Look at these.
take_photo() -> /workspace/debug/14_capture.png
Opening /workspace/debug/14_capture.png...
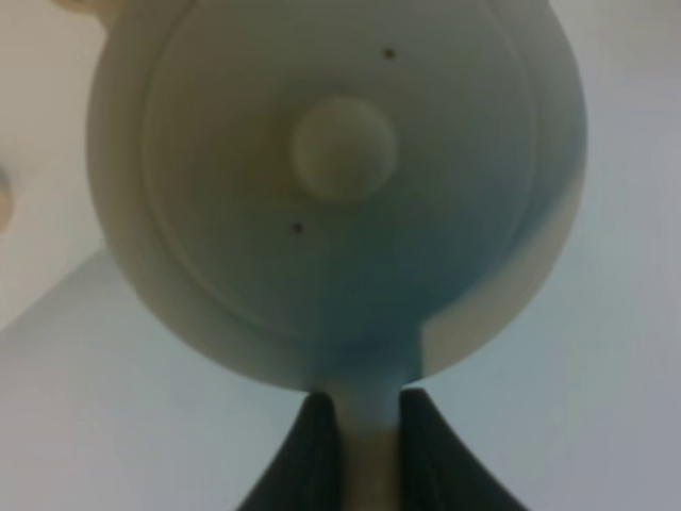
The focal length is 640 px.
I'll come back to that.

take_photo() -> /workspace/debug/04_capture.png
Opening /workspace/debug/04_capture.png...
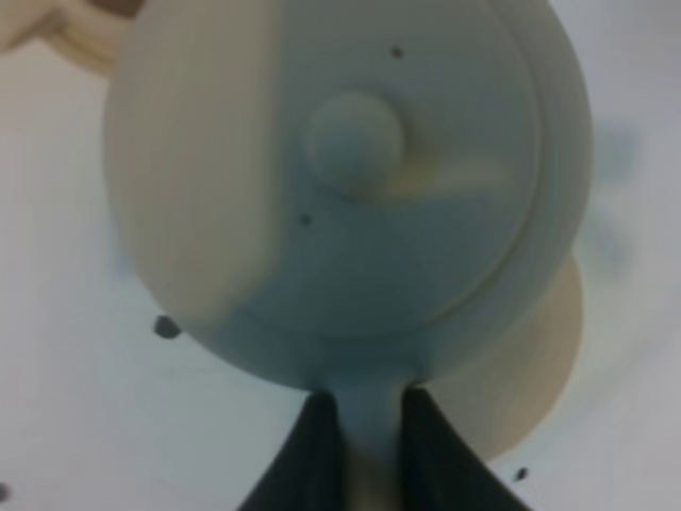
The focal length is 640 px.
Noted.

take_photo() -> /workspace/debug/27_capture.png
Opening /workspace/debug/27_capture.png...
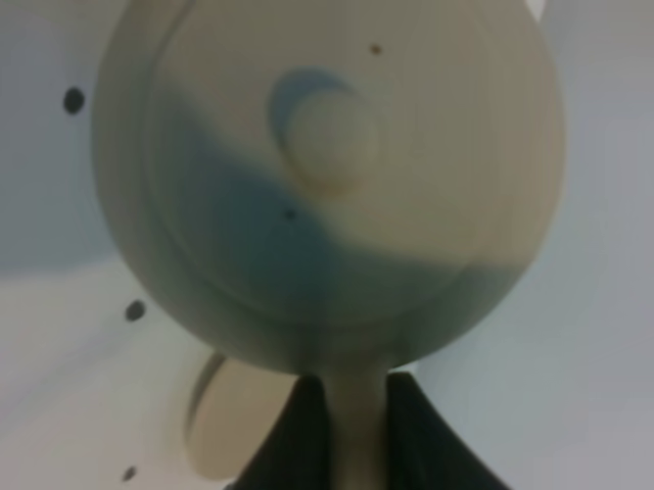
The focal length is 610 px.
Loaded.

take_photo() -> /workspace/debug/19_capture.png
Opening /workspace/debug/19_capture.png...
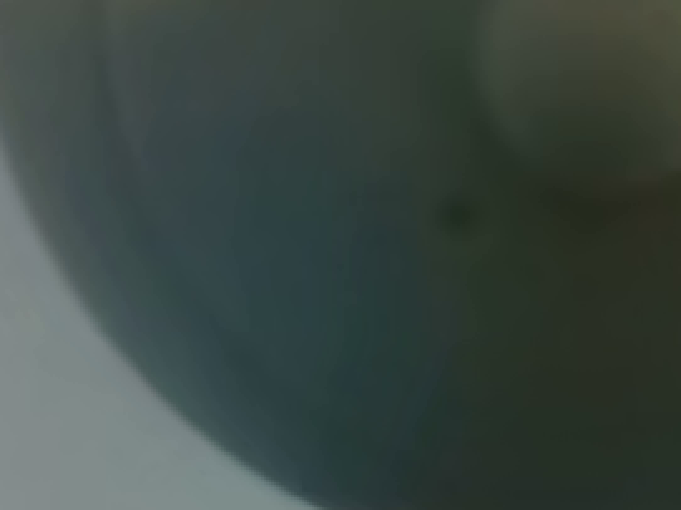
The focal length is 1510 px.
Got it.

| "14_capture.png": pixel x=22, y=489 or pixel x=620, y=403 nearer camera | pixel x=620, y=403 |
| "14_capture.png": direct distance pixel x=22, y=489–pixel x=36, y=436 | 34 millimetres |
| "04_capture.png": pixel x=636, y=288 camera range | 279 millimetres |
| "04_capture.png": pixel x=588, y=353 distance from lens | 276 millimetres |
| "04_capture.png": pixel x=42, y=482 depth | 201 millimetres |
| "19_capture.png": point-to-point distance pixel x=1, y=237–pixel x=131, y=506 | 34 millimetres |
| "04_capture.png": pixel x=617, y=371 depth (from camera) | 284 millimetres |
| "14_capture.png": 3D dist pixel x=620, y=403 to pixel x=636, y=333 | 38 millimetres |
